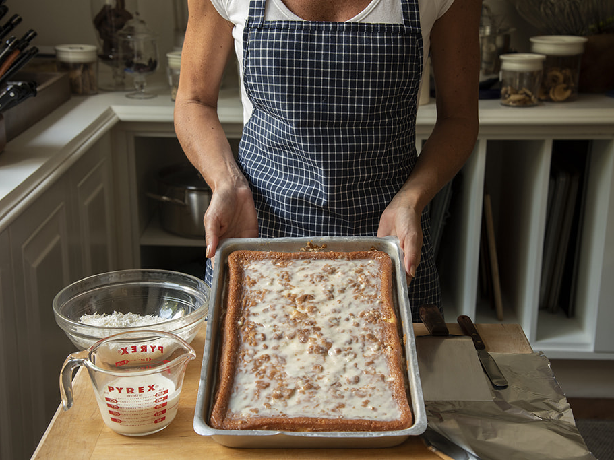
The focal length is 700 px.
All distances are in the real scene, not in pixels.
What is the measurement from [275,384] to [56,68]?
1768 mm

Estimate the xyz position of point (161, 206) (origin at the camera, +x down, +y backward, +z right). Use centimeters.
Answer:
(-8, -227, -47)

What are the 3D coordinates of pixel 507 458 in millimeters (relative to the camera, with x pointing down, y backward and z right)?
(247, -752, 217)

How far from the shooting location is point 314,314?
2.78 ft

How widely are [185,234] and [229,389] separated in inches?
60.8

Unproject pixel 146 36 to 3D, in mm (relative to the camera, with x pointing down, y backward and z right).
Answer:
(-611, -2197, -505)

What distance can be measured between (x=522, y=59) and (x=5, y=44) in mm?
1342

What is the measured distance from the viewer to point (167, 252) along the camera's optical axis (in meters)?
2.63

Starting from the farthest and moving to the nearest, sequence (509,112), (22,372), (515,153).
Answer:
(515,153), (509,112), (22,372)

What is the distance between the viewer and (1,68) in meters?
1.52

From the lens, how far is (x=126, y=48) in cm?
221

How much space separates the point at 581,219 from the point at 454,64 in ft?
3.69

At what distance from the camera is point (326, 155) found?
1216 mm

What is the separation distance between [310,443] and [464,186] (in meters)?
1.54

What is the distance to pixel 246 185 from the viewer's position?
3.83ft

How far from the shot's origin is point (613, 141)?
1.96 metres

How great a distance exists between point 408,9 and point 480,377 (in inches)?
23.6

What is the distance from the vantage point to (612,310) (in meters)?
2.14

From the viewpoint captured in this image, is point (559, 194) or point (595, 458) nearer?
point (595, 458)

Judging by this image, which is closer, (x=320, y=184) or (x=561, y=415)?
(x=561, y=415)

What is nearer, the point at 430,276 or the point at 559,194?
the point at 430,276

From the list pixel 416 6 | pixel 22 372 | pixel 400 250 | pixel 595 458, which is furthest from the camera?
pixel 22 372

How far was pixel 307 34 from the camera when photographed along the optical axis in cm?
115
